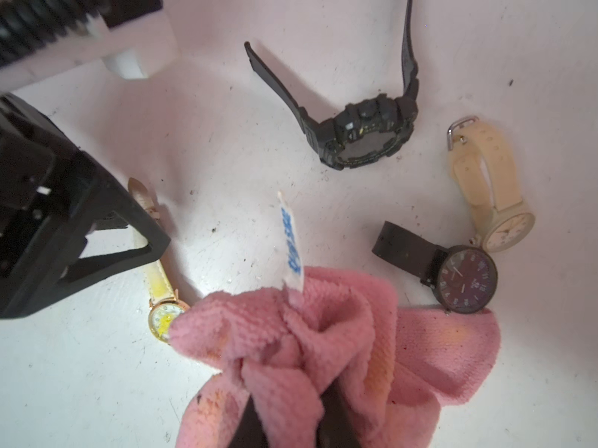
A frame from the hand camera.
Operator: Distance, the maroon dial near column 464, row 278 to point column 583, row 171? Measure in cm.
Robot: 10.3 centimeters
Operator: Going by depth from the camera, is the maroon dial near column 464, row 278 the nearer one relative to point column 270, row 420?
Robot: no
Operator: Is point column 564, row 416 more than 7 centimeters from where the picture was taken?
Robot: yes
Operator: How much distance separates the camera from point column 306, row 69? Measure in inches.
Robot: 6.9 inches
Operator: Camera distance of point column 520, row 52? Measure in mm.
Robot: 167 millimeters
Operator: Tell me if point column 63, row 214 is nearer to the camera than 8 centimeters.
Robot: no
